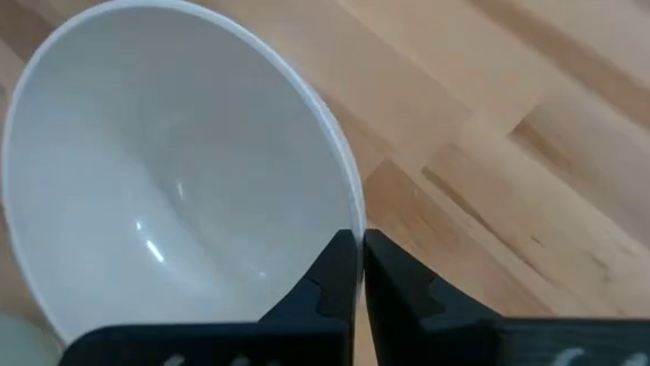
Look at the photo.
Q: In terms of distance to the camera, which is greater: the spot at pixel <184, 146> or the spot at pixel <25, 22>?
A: the spot at pixel <25, 22>
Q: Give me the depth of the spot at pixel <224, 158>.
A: roughly 142 mm
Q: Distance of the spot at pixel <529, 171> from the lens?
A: roughly 206 mm
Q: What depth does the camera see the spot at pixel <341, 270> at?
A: roughly 78 mm
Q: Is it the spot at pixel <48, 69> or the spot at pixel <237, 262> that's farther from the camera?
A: the spot at pixel <237, 262>
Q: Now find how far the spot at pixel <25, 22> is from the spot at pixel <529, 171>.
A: roughly 407 mm
